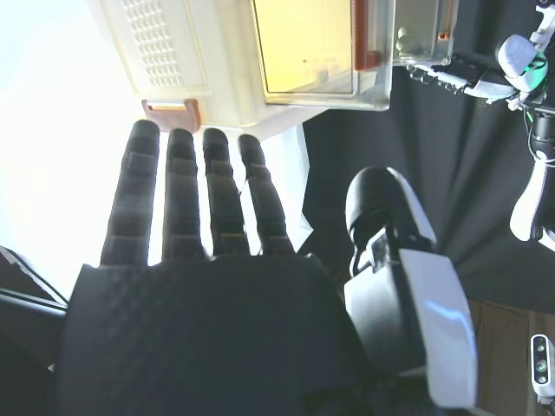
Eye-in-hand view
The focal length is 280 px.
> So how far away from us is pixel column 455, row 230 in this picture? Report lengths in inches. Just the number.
33
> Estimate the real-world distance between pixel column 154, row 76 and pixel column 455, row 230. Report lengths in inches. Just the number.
36
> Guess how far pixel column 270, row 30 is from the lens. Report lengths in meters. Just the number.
0.18
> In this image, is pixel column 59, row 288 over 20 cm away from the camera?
yes
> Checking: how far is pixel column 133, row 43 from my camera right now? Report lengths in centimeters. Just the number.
21
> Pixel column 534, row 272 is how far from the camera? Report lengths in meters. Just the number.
0.78
